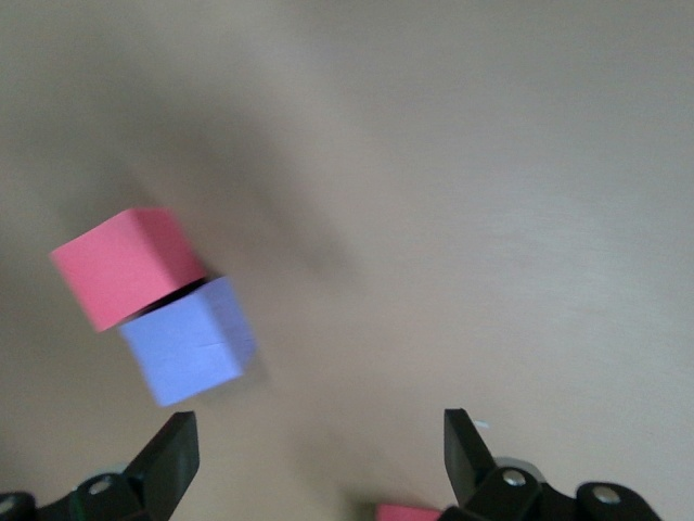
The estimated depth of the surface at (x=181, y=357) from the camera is 284 mm.
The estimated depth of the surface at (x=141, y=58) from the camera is 304 mm.
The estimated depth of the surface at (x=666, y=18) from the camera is 263 mm.
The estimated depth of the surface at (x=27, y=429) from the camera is 381 mm.
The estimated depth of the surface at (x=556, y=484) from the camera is 332 mm.
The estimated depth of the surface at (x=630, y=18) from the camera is 265 mm.
